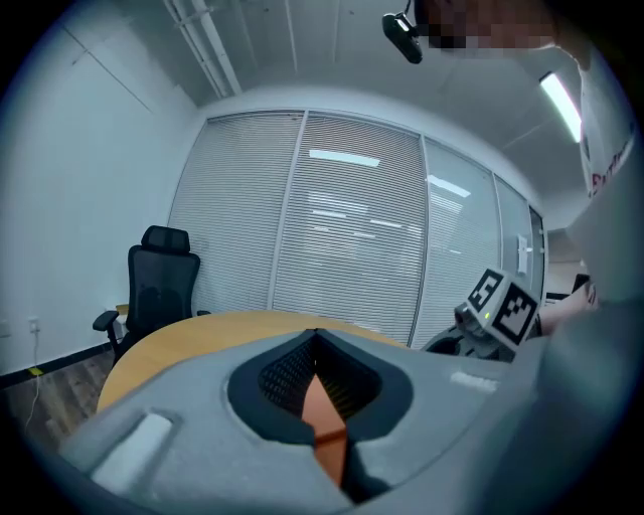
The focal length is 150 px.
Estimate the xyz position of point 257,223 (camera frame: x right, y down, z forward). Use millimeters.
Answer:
(-462, -234, 1042)

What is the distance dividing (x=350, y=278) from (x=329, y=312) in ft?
0.920

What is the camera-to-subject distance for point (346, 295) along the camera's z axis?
102.5 cm

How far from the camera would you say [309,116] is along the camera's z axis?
1.079 metres

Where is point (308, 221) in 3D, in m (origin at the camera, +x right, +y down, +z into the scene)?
(-0.086, -0.239, 1.039)

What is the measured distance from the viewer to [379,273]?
1036 millimetres

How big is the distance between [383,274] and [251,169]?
1304mm

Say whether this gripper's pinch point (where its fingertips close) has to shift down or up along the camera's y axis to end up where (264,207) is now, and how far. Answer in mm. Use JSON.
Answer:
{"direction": "up", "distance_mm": 408}

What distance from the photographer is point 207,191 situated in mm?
1051

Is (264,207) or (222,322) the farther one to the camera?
(264,207)

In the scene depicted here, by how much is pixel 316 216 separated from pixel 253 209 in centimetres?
47.6

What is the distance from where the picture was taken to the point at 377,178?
106.1 cm

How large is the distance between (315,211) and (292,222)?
180 mm

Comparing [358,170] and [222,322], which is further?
[358,170]

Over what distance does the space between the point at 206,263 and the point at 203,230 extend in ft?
0.862

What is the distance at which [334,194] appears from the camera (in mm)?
1049

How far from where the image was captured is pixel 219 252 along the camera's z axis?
1034 millimetres

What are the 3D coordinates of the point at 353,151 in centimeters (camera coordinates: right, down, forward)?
(26.4, -84.4, 106.7)

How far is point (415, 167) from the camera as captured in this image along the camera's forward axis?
1074 mm

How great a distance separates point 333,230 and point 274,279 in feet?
1.732

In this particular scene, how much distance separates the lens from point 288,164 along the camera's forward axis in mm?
1059

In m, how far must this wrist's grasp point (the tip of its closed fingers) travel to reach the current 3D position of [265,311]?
0.830

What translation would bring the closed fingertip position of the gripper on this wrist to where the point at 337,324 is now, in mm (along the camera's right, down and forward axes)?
(85, 326, 685)

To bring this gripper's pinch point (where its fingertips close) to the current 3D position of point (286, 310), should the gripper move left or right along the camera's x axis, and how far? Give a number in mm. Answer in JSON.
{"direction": "left", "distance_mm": 248}

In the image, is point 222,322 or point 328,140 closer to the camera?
point 222,322
